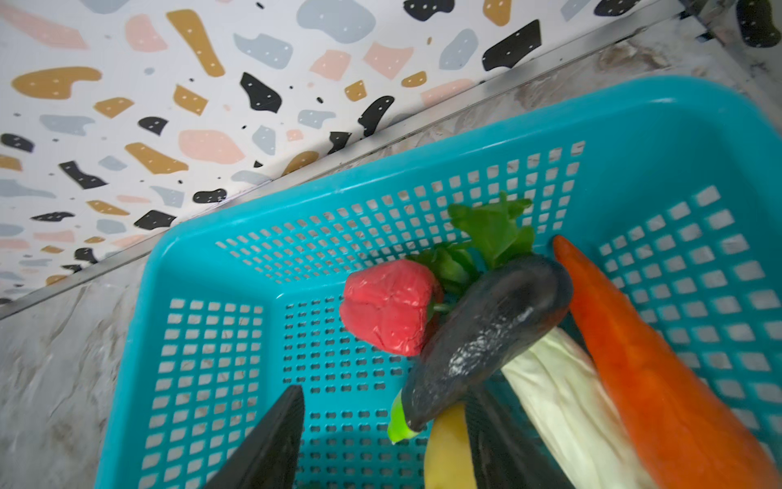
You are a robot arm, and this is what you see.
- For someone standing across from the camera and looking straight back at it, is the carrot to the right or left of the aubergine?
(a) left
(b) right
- a
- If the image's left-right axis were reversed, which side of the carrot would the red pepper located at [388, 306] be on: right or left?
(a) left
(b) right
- b
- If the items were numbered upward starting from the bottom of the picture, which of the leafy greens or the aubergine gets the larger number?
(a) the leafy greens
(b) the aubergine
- a
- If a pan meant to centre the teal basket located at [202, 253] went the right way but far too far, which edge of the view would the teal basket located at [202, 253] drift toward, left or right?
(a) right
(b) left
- a
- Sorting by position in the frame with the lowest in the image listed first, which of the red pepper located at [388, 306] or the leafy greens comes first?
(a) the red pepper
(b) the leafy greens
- a
